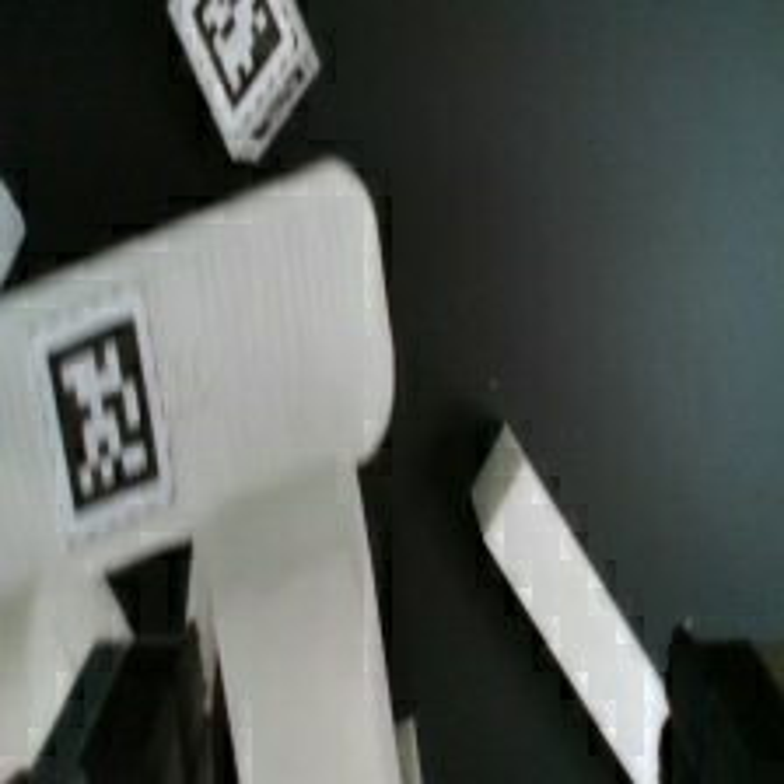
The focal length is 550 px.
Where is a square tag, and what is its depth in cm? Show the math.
Location: (96, 369)
Edge pixels: (50, 424), (161, 407)
Span in pixels = √((161 − 50)² + (424 − 407)²) = 112 px
Actual span ≈ 2.4 cm
Depth = focal length × actual span ÷ span in pixels = 550 × 2.4 ÷ 112 = 11.8 cm
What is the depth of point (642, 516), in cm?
22.0
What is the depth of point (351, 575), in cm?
11.5
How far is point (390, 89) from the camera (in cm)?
20.1
